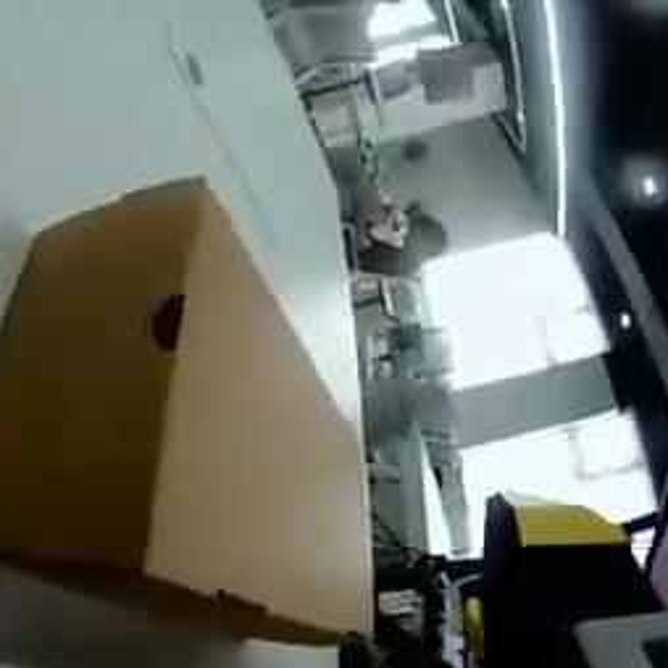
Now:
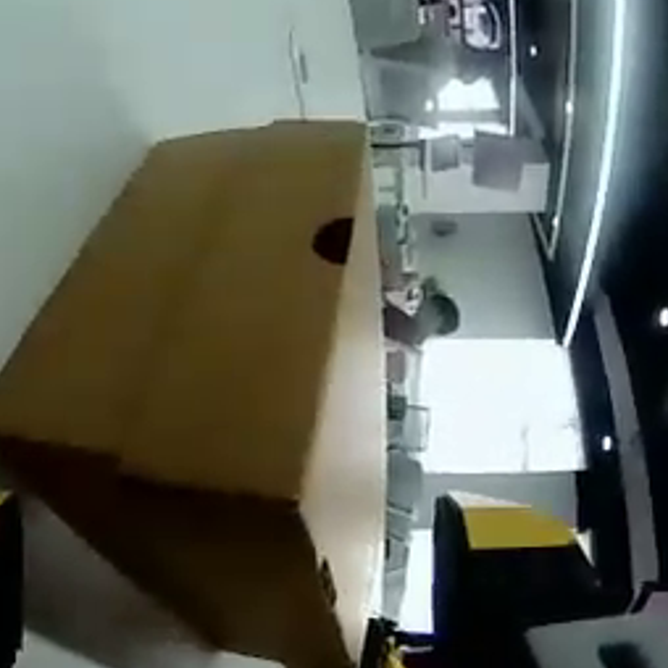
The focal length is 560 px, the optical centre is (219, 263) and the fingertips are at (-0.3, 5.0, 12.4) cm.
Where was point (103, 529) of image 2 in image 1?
[68, 579]
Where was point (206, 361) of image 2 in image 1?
[86, 457]
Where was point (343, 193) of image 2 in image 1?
[173, 269]
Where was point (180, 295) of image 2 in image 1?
[58, 400]
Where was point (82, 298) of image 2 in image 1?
out of view
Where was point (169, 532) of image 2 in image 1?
[109, 582]
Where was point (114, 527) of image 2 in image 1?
[74, 576]
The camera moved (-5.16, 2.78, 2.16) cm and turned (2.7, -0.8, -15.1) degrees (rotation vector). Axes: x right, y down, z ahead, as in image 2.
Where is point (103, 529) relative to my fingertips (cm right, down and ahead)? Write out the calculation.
Same point in image 1: (68, 579)
Lens distortion: too large to triangulate
Depth by eye: about 16.2 cm
Right of the camera: about -3.7 cm
Down from the camera: about 8.5 cm
From the fingertips = (right, down, depth) - fingertips = (-3.7, 8.5, 16.2) - (-0.3, 5.0, 12.4) = (-3.4, 3.5, 3.8) cm
Between the fingers? no
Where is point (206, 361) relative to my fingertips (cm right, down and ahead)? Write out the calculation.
Same point in image 1: (86, 457)
Lens distortion: too large to triangulate
Depth by eye: about 13.5 cm
Right of the camera = (x - centre x) * depth / focal length = (206 - 219) * 13.5 / 560 = -0.3 cm
Down from the camera = (y - centre y) * depth / focal length = (361 - 263) * 13.5 / 560 = 2.4 cm
From the fingertips = (right, down, depth) - fingertips = (-0.3, 2.4, 13.5) - (-0.3, 5.0, 12.4) = (0.0, -2.6, 1.1) cm
Between the fingers? no
